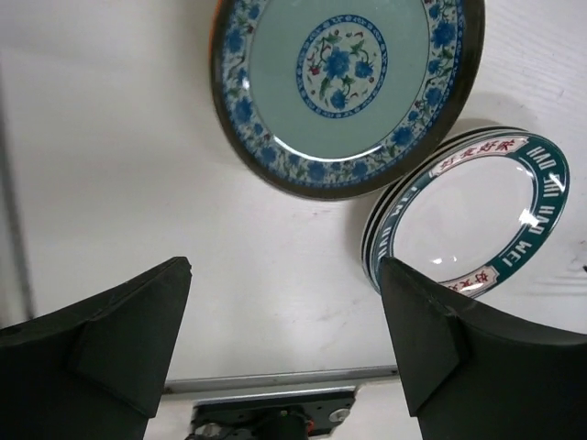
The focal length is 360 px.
farther from viewpoint point [237, 171] vs point [111, 31] = Point [237, 171].
farther from viewpoint point [144, 308] vs point [410, 147] = Point [410, 147].
farther from viewpoint point [184, 50] vs point [127, 344] = Point [184, 50].
3D distance between point [237, 171] and point [144, 308] = 15.0 centimetres.
